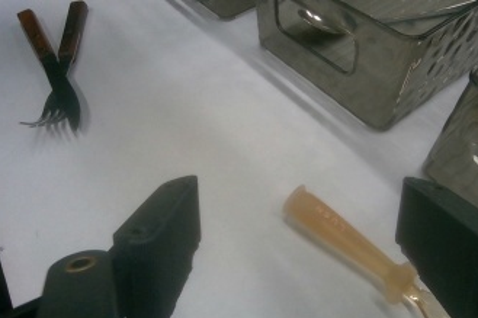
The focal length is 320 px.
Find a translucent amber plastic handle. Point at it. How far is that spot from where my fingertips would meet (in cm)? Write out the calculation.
Where the fingertips would meet: at (294, 192), depth ≈ 11.2 cm
Translucent amber plastic handle: at (307, 211), depth ≈ 18.2 cm
Forward = object depth - fingertip depth = 18.2 - 11.2 = 7.0 cm
Right of the fingertips ≈ 1.3 cm
Down from the fingertips ≈ 1.5 cm
Straight-line distance = √(forward² + right² + down²) = √(7.0² + 1.3² + 1.5²) = 7.3 cm
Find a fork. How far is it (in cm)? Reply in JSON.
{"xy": [53, 113], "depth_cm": 25.3}
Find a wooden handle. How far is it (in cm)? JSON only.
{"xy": [29, 22], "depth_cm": 32.0}
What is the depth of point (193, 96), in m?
0.26
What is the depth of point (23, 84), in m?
0.28
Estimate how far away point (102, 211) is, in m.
0.20
